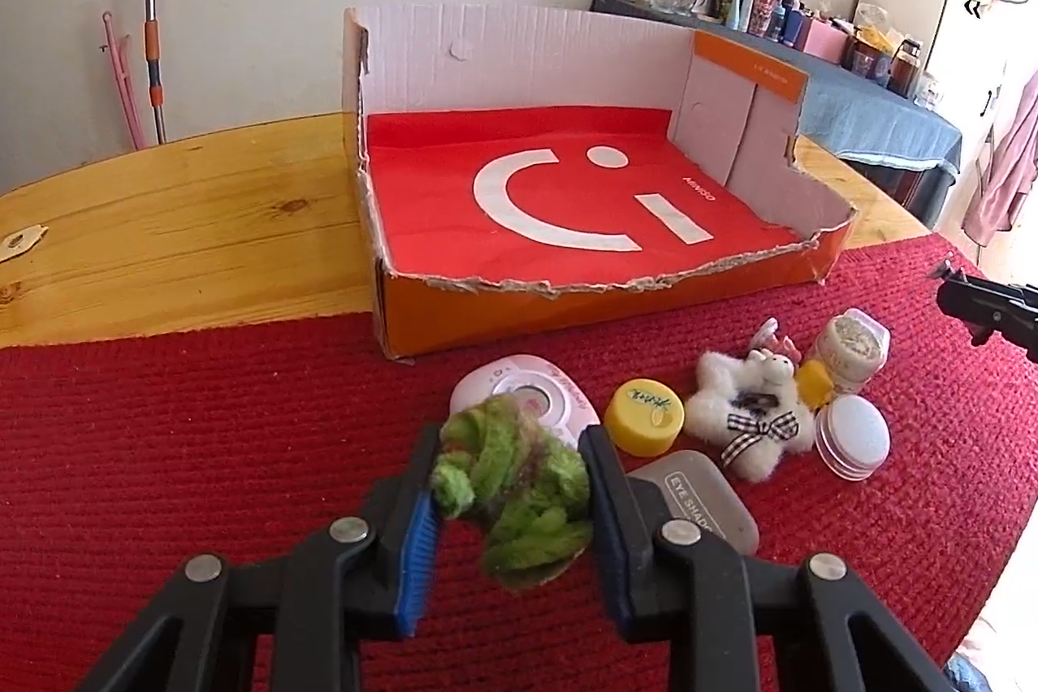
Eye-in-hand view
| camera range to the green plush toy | 0.097 m |
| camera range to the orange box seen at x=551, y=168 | 0.351 m |
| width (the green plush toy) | 0.026 m |
